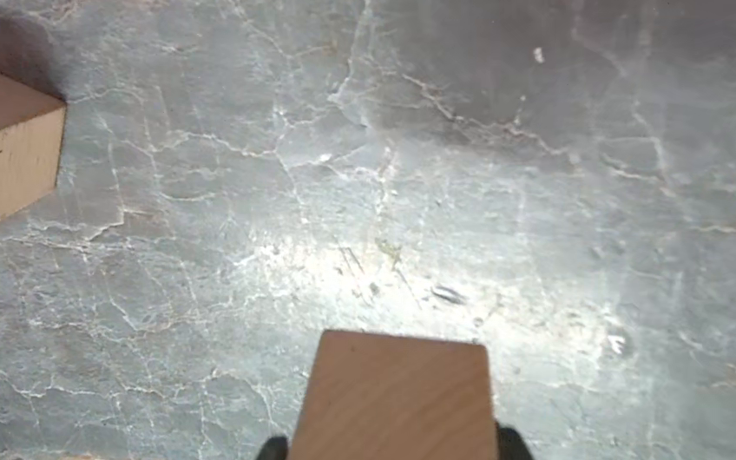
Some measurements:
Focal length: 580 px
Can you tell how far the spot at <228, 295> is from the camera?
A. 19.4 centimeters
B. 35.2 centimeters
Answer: A
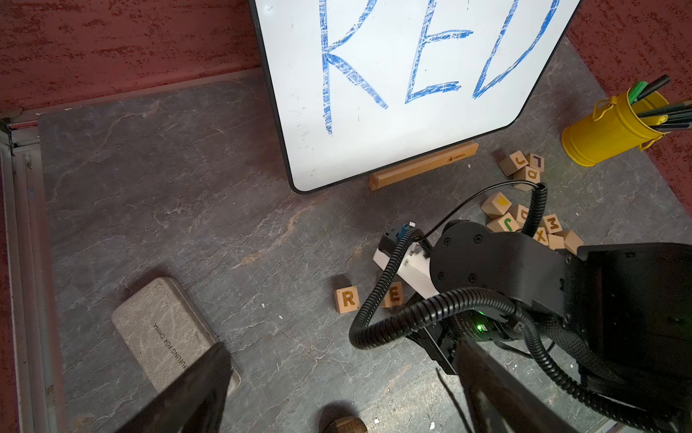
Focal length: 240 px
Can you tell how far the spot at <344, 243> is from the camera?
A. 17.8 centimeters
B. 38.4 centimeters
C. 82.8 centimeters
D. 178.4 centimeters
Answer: B
